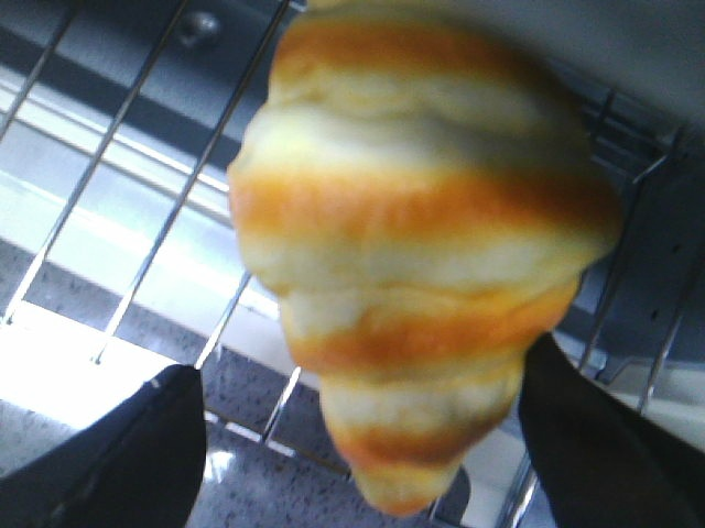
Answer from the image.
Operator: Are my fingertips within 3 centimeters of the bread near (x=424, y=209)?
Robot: No.
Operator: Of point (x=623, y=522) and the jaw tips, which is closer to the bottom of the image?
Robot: Point (x=623, y=522).
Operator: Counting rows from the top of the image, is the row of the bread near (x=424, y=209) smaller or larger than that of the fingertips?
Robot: Smaller.
